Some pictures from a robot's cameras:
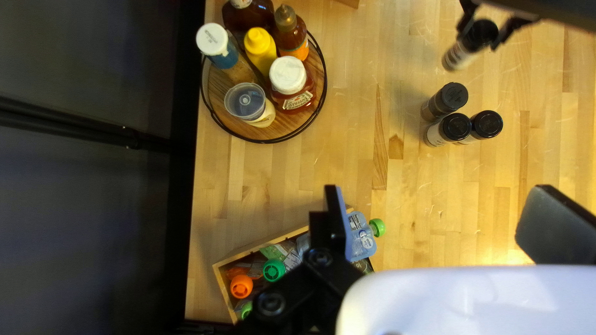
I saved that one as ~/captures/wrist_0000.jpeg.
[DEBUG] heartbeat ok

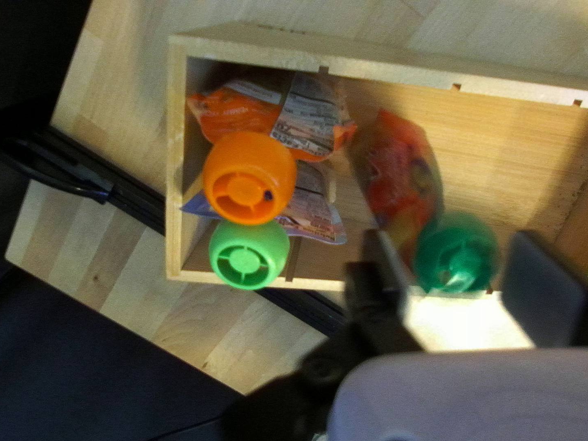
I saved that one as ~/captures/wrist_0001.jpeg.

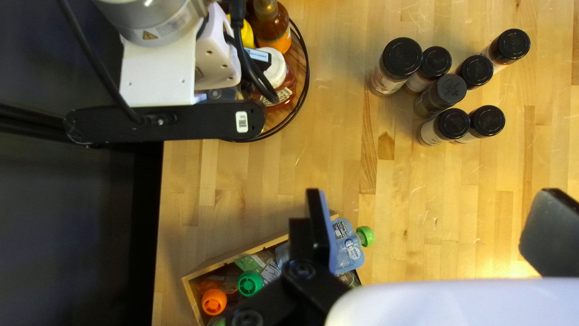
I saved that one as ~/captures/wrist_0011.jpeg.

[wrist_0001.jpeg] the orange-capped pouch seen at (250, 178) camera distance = 0.141 meters
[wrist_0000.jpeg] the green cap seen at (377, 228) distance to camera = 0.567 meters
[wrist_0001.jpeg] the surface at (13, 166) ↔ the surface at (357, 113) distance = 0.239 meters
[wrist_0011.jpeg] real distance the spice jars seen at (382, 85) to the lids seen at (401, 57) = 0.073 meters
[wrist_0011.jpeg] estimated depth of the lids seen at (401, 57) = 0.517 meters
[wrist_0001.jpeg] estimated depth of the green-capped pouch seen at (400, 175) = 0.195 meters
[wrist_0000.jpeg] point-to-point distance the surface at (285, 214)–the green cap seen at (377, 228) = 0.182 meters
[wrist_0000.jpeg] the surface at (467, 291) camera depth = 0.075 meters
